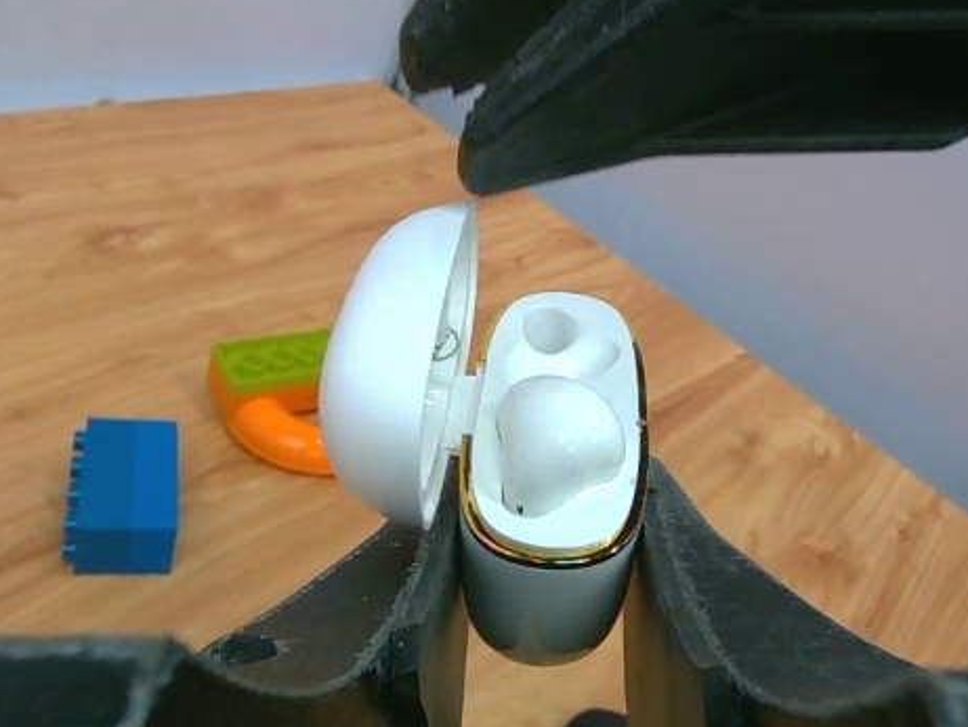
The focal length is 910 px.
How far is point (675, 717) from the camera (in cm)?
8.9
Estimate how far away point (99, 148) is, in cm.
61.9
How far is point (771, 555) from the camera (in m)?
0.55
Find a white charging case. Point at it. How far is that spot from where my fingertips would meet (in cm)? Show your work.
Where the fingertips would meet: at (553, 474), depth ≈ 14.9 cm
White charging case: at (536, 417), depth ≈ 10.6 cm
Ahead = object depth − fingertip depth = 10.6 − 14.9 = -4.3 cm
Right of the fingertips ≈ -0.2 cm
Down from the fingertips ≈ -1.2 cm
Distance = √(ahead² + right² + down²) = √((-4.3)² + (-0.2)² + (-1.2)²) = 4.5 cm
